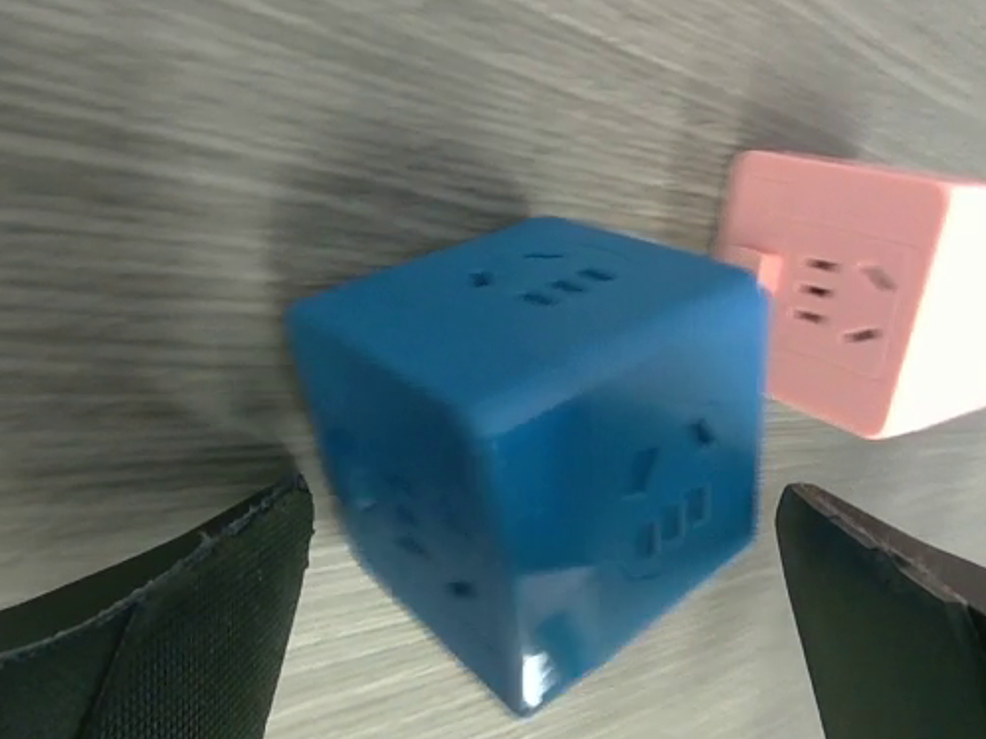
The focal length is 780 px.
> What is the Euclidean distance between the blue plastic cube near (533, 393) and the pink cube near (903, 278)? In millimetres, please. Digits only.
110
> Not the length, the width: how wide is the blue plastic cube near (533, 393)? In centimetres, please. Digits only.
7.9
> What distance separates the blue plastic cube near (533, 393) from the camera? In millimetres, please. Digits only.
98
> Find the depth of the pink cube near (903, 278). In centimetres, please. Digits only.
17.1
